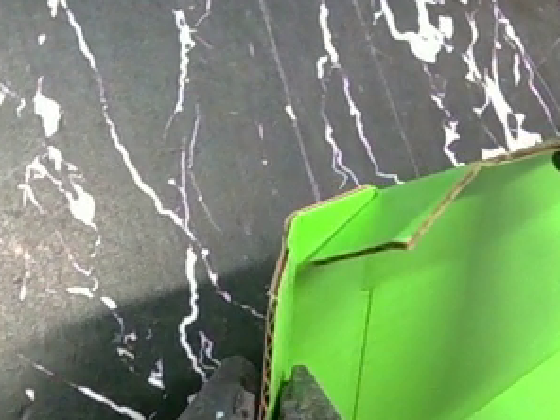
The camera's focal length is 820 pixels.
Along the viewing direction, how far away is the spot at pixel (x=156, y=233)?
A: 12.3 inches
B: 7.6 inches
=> B: 7.6 inches
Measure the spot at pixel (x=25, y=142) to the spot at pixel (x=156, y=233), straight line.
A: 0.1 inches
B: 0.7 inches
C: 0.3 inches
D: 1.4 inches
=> D: 1.4 inches
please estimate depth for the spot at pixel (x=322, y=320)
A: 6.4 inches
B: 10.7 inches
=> A: 6.4 inches
